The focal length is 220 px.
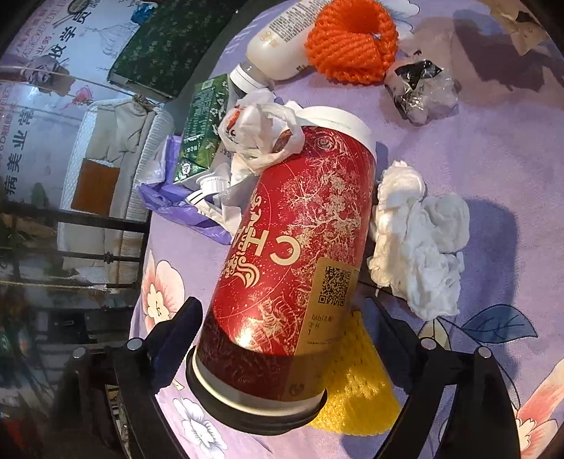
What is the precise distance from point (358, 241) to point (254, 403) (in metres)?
0.080

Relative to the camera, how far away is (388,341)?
0.245 ft

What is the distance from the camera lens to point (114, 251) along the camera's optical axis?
96.4cm

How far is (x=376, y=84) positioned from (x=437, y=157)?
7.2cm

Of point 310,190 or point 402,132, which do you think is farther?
point 402,132

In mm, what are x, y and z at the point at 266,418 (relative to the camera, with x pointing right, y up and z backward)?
(-6, -73, -63)

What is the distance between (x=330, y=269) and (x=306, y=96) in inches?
5.58

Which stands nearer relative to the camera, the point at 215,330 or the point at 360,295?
the point at 215,330

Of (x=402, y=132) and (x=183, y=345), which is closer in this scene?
(x=183, y=345)

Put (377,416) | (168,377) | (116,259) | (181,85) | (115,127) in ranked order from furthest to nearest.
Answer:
(181,85), (115,127), (116,259), (377,416), (168,377)

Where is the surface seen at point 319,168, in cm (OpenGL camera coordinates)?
(1.6, 2.6, -9.2)

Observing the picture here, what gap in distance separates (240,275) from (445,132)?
13.3 centimetres

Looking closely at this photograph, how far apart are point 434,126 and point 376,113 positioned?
39mm

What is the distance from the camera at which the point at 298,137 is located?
89mm

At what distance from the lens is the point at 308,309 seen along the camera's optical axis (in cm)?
7.9

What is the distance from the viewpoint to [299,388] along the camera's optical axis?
71mm

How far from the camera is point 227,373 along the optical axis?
0.070 m

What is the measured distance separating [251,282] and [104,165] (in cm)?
161.1

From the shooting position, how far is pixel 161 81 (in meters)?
1.391

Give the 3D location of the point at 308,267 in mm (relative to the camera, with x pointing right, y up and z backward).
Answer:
(10, -14, -82)

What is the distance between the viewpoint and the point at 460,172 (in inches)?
3.43

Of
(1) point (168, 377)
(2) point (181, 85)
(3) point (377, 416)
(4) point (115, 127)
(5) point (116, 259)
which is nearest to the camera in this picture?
(1) point (168, 377)

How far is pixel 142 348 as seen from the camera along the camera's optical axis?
0.062 meters
